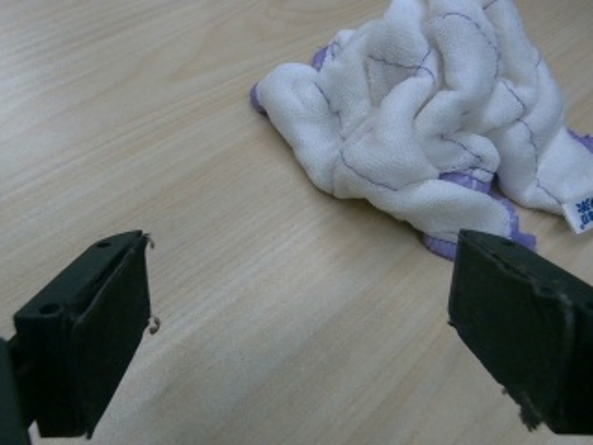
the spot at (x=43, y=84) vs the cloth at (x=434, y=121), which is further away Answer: The spot at (x=43, y=84).
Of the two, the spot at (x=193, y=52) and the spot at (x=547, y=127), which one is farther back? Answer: The spot at (x=193, y=52).
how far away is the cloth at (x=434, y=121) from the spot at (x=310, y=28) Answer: Around 0.11 m.
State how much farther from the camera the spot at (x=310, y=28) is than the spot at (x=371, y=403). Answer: Around 0.10 m.
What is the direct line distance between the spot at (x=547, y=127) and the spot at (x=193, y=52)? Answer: Around 0.16 m.
